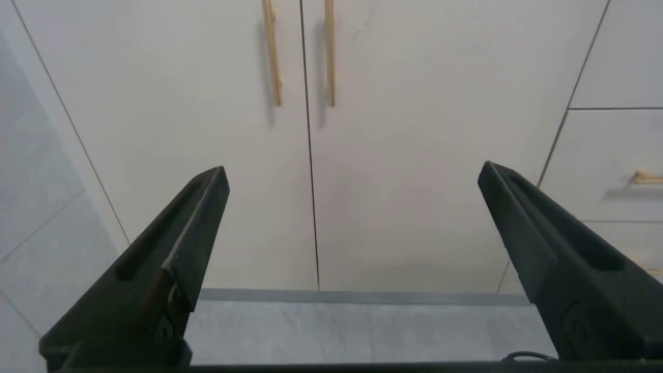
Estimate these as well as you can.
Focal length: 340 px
I'd like the distance from the camera to the surface at x=450, y=268. A rough figure will do. Answer: Somewhere near 68cm.
Give the depth of the surface at x=610, y=201 relative to the camera. A rough figure will do. Answer: Roughly 58cm from the viewpoint.
How much distance separates the camera from the surface at x=341, y=208? A rough figure will do. Answer: It's roughly 61cm from the lens.
Camera distance of the surface at x=573, y=42? A rough figure will do. Answer: Close to 44cm.
Kindly provide the distance between the surface at x=102, y=75 and the surface at x=610, y=201. A rough figure will do. Answer: Estimated: 84cm.
Range to the surface at x=569, y=103? A rough figure will do. Answer: Approximately 49cm.
From where this photo was taken, how far away is the surface at x=160, y=87? A rough figure will do. Answer: That's 49cm.
